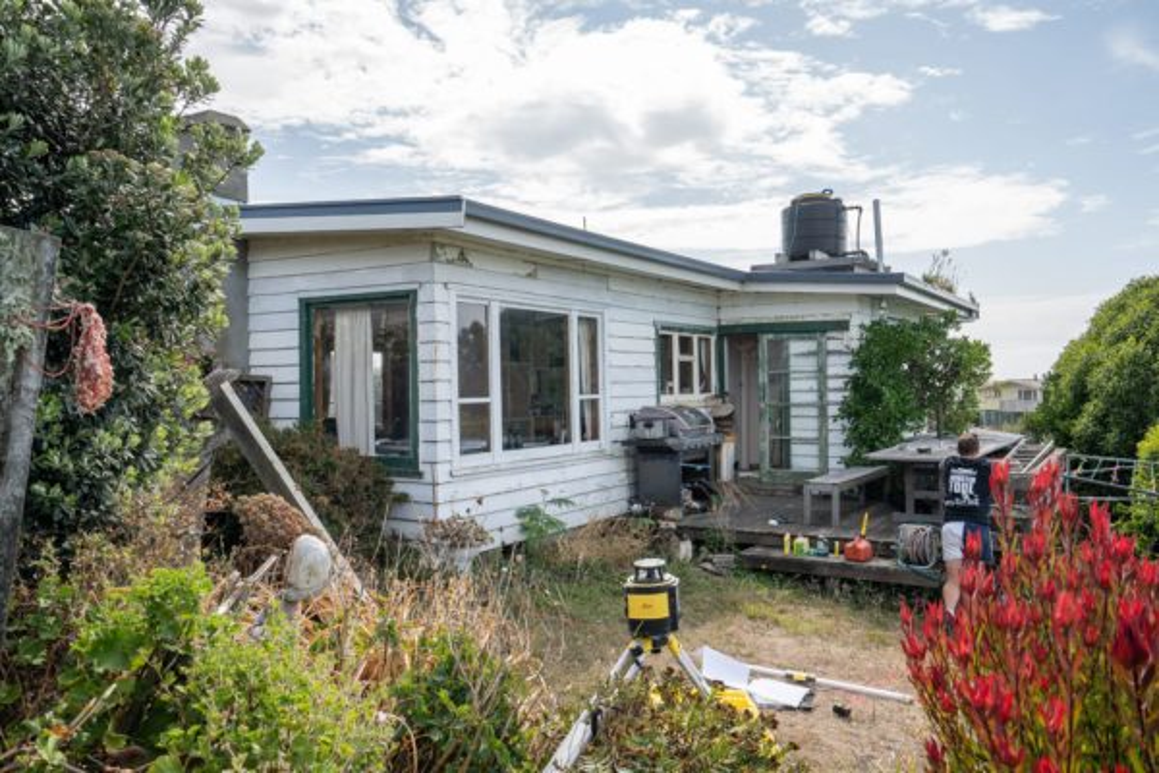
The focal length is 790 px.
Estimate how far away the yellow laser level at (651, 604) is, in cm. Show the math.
Opposite edges: (652, 557), (654, 651)
Actual span ≈ 37.6 cm
Span in pixels = √((654 - 652)² + (651 - 557)²) = 94 px
Distance = focal length × actual span / span in pixels = 790 × 37.6 / 94 = 316.0 cm
